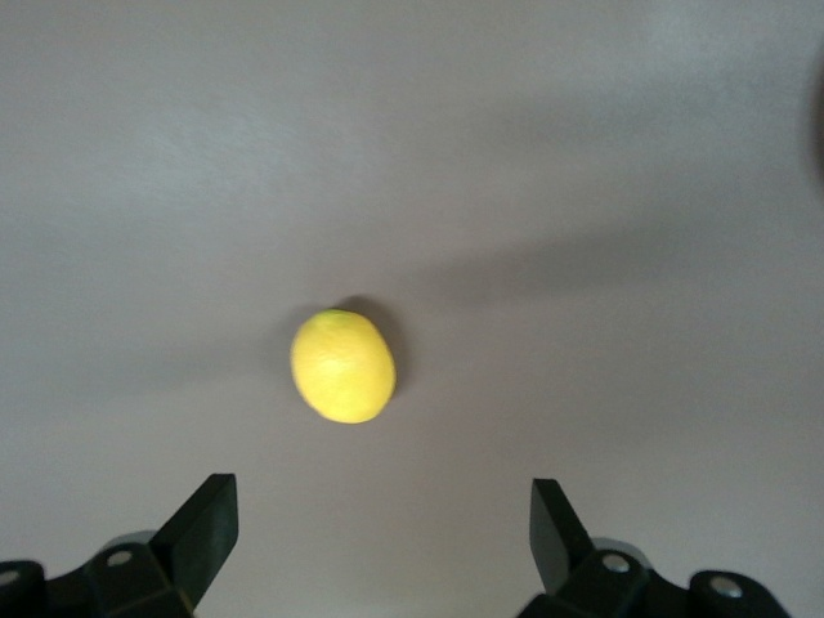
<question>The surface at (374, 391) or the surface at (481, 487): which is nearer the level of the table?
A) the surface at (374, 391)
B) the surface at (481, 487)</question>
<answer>B</answer>
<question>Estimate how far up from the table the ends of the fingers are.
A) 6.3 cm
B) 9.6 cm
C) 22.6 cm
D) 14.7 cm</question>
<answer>C</answer>
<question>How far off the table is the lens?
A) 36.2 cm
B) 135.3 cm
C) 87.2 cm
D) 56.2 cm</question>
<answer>A</answer>
